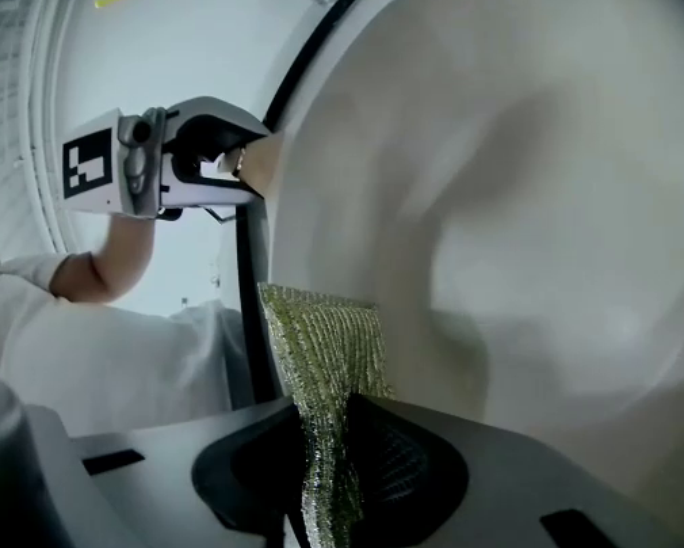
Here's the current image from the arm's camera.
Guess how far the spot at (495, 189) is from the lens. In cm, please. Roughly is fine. 11 cm from the camera.
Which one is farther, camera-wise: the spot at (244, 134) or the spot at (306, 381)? The spot at (244, 134), by depth.
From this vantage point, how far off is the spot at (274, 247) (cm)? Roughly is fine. Approximately 13 cm.
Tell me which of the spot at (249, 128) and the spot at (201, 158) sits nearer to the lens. Closer: the spot at (249, 128)
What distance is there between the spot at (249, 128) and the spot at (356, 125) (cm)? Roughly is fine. About 10 cm apart.
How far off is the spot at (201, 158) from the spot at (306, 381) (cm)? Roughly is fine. My estimate is 25 cm.
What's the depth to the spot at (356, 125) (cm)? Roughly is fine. Approximately 12 cm.
